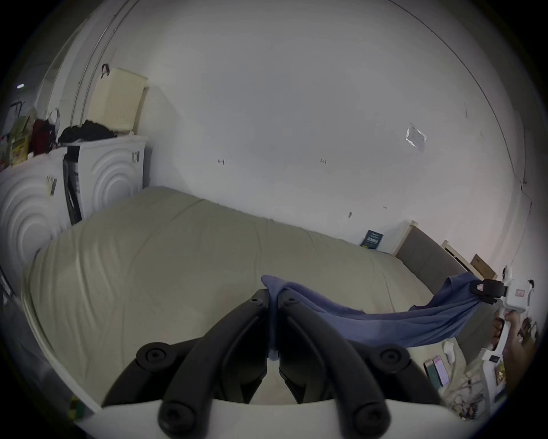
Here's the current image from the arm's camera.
Estimate the camera's range to point (283, 78). -> about 76.8 centimeters
What's the range from the camera to point (406, 279)? -> about 77.9 centimeters
What's the as-the-crow-flies distance from point (250, 97) to point (143, 179)? -> about 107.0 centimeters
Work out how far point (143, 179) is from the camera's viewpoint. -> about 105.5 centimeters
What's the distance from my viewpoint to point (199, 162)? -> about 100.5 centimeters
If I'm looking through this camera, how far away is point (250, 97)? -> about 83.1 centimeters
